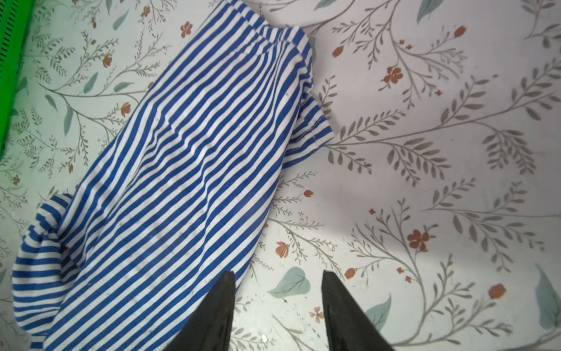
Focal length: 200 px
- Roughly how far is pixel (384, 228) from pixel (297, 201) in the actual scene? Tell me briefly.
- approx 66 millimeters
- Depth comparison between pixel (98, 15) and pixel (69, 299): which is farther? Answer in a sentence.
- Pixel (98, 15) is farther.
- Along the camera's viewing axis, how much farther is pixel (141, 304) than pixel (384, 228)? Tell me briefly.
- Around 34 millimeters deeper.
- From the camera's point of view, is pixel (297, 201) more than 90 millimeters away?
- Yes.
